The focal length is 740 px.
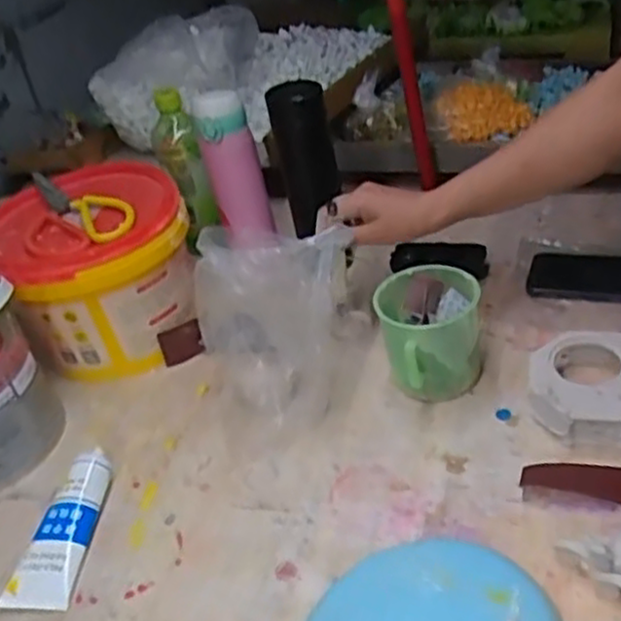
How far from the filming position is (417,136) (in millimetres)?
1150

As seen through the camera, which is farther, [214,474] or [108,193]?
[108,193]

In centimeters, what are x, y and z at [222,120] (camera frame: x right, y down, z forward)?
(-9.8, -22.0, 87.4)

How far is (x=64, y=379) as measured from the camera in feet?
2.866

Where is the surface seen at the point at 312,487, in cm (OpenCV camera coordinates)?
(0.4, 15.4, 65.8)

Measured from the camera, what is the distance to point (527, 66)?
4.704ft

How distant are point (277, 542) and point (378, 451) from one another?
119 millimetres

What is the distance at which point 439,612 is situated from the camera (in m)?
0.518

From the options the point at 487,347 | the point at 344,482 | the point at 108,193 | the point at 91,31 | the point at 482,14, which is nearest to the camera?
the point at 344,482

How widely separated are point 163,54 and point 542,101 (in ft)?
2.081

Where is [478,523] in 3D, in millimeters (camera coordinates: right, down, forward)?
(136, 172, 589)

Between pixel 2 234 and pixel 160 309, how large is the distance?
0.174m

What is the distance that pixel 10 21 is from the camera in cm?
162.2

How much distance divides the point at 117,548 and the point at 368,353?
32.0cm

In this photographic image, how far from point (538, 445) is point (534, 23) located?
1236 mm

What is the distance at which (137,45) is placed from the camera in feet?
3.945

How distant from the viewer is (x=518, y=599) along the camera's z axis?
518mm

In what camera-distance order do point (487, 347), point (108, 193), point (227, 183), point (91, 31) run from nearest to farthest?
point (487, 347), point (108, 193), point (227, 183), point (91, 31)

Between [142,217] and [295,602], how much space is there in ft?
1.394

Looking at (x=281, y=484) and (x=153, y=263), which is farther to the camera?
(x=153, y=263)

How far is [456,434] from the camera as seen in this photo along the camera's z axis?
2.193 ft

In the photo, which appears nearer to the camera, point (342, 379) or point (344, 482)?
point (344, 482)

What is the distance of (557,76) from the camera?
1.363 m
